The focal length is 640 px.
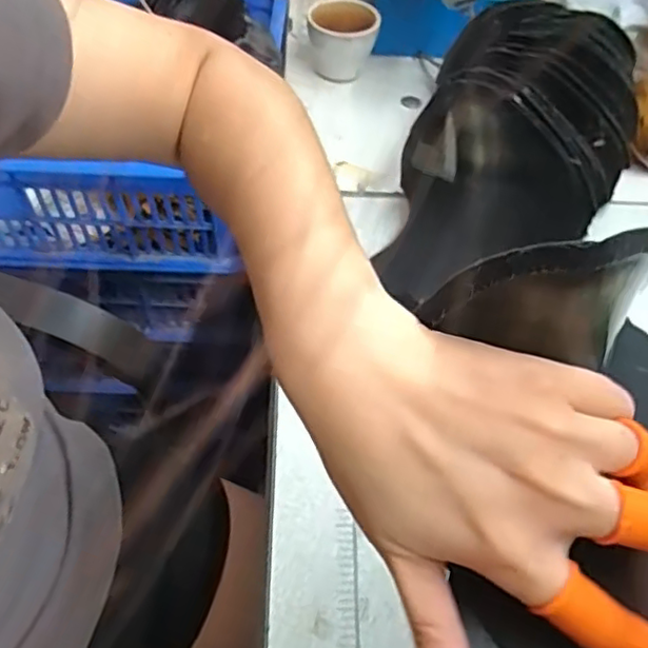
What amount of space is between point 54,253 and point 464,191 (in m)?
0.462

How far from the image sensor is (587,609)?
21.0 cm

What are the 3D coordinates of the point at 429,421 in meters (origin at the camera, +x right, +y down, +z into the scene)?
(0.034, 0.031, 0.209)

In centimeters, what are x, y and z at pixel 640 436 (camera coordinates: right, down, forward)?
(10.5, 3.7, 21.6)

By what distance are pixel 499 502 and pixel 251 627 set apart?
1.402ft

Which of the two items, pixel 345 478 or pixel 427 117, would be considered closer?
pixel 345 478

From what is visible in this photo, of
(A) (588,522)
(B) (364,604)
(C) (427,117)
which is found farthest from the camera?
(C) (427,117)

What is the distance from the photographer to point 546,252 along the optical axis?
19.3 centimetres

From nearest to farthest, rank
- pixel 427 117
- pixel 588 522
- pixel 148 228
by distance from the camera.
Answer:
pixel 588 522 < pixel 427 117 < pixel 148 228

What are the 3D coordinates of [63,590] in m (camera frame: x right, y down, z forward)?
(-0.160, 0.163, 0.407)

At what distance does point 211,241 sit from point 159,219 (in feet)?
0.199

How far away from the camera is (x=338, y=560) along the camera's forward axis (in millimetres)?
419

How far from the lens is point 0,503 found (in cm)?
30.5

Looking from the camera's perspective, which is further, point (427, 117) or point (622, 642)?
point (427, 117)

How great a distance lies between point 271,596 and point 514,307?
27.3cm

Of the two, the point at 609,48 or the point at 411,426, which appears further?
the point at 609,48

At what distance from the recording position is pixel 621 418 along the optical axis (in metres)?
0.217

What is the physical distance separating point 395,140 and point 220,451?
0.414 m

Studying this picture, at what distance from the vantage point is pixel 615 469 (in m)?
0.211

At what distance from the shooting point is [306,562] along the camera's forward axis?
0.417m

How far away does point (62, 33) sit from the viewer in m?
0.270

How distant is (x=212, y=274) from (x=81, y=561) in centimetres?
38.1

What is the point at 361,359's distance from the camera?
21.3 cm
